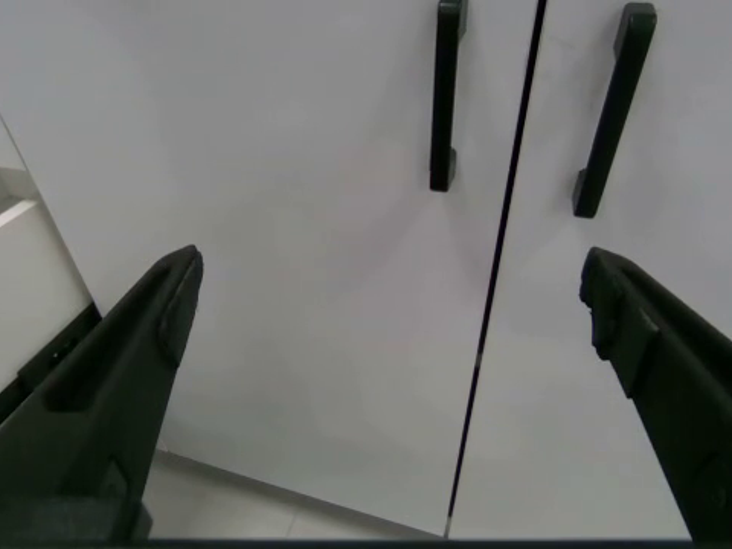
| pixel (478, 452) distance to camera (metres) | 0.480 |
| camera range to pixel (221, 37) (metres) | 0.288 |
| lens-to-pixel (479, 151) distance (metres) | 0.289 |
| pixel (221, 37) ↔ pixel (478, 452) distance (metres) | 0.412 |
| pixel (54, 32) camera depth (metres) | 0.320 |
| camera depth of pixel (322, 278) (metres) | 0.390 |
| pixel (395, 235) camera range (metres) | 0.344 |
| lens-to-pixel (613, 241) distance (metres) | 0.302 |
